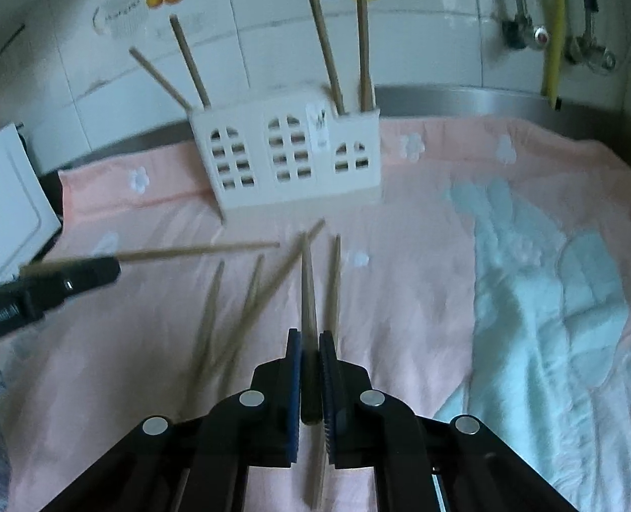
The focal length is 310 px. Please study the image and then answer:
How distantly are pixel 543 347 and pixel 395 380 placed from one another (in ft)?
0.365

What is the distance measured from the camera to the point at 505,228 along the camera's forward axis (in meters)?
0.285

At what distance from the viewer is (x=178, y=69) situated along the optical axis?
0.363 meters

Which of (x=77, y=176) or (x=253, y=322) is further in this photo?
(x=77, y=176)

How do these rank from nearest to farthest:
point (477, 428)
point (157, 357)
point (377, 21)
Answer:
point (477, 428) < point (157, 357) < point (377, 21)

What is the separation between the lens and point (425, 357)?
0.191m

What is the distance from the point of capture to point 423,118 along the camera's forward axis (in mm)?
365

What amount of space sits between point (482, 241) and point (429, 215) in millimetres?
68

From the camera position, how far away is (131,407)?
18.3cm

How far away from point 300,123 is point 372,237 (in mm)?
132

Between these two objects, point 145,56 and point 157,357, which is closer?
point 157,357

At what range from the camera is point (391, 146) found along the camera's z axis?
1.288 ft

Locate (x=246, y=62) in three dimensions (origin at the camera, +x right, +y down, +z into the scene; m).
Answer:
(-0.094, -0.268, 0.361)

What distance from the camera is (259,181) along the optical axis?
0.322 meters

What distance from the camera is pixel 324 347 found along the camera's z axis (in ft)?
0.357

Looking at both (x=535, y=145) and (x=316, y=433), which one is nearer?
(x=316, y=433)

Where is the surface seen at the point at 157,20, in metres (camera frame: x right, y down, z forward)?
(-0.224, -0.345, 0.307)

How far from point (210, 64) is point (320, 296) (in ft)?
1.177

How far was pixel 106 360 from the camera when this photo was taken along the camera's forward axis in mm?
218

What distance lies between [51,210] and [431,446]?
0.668m

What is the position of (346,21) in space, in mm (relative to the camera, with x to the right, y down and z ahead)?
(43, -305, 318)

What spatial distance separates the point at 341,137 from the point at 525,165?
28.9 centimetres

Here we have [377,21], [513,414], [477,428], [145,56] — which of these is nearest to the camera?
[477,428]
